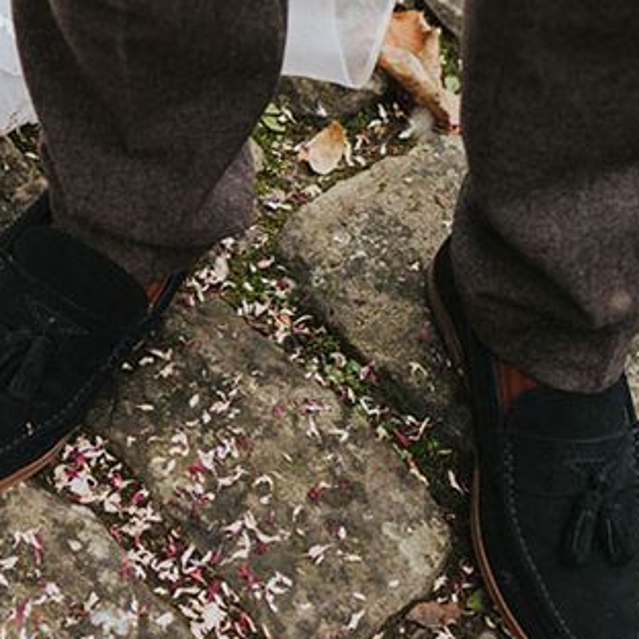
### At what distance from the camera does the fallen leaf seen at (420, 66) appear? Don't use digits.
One thousand three hundred seventy-two millimetres

